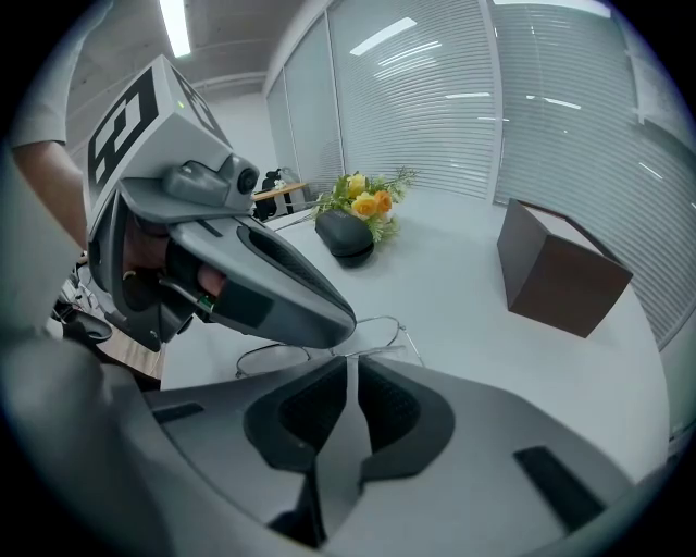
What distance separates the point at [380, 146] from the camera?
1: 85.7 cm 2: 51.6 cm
1
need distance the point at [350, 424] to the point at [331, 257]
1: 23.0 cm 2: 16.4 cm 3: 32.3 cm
1
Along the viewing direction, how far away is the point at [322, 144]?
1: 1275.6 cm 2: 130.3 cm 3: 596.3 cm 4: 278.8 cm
2
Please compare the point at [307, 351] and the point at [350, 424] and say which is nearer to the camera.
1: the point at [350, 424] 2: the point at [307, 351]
1
